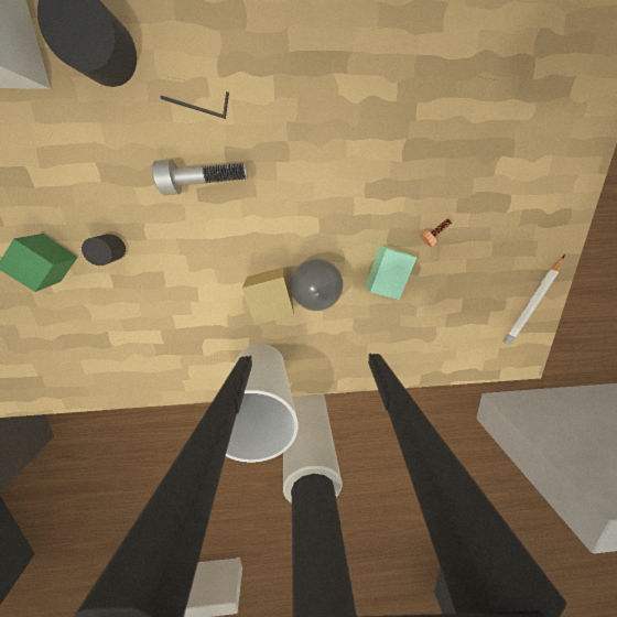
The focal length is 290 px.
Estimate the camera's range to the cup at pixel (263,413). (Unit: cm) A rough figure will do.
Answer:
About 34 cm from the camera.
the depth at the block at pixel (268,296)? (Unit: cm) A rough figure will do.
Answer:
Approximately 30 cm.
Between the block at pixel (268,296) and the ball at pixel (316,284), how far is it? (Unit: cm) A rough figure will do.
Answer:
About 5 cm apart.
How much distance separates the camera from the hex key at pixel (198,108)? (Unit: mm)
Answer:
Roughly 268 mm.
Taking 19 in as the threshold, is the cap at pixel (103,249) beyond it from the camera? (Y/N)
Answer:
N.
